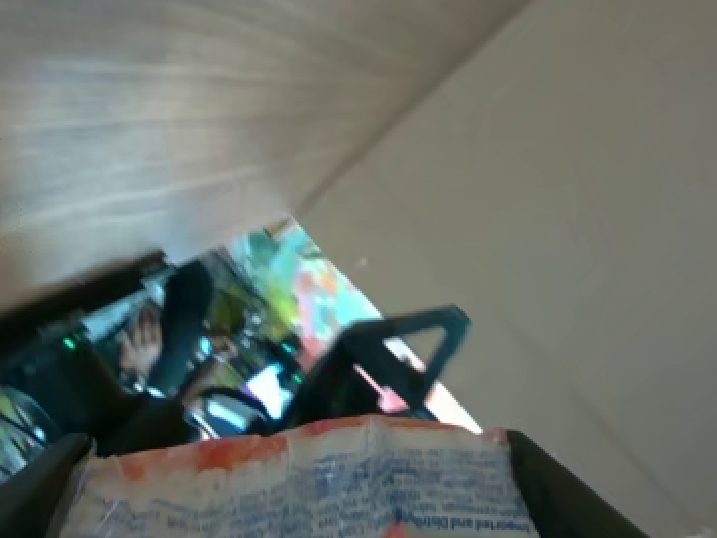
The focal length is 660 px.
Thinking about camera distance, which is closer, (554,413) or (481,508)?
(481,508)

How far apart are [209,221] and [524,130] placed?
1.385 feet

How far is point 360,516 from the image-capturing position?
0.079 meters

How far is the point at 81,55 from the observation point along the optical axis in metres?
0.228

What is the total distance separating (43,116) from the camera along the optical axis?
0.246 m

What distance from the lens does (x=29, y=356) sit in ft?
1.383

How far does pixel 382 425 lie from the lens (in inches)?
3.46

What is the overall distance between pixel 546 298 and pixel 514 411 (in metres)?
0.158

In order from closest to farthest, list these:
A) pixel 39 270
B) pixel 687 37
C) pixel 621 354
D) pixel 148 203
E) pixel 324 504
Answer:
1. pixel 324 504
2. pixel 39 270
3. pixel 148 203
4. pixel 687 37
5. pixel 621 354

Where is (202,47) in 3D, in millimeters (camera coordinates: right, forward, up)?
(-72, 292, 102)

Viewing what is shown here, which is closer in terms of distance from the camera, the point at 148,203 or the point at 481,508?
the point at 481,508

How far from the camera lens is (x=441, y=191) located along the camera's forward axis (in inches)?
33.92

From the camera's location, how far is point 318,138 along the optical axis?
0.630 metres

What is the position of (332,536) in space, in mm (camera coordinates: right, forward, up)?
(-3, 78, -31)

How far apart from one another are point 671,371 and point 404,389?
0.543m

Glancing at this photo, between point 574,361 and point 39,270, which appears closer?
point 39,270

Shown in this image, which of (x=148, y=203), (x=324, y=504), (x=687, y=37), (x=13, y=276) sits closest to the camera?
(x=324, y=504)

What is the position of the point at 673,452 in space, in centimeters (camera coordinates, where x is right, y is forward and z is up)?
(37.8, 83.9, -22.0)

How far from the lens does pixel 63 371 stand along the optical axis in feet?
1.425

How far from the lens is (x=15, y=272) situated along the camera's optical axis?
1.216 feet

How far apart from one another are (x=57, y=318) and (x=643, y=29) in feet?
2.266

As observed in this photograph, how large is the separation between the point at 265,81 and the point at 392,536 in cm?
34.7

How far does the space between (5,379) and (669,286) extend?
713 millimetres
